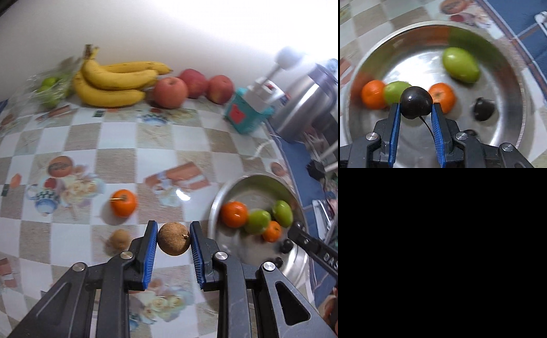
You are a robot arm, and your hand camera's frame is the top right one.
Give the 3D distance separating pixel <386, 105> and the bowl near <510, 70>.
approx 16 cm

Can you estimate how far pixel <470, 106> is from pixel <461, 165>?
Roughly 13 cm in a straight line.

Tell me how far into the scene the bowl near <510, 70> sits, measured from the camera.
The camera is 18 cm from the bowl near <510, 70>.

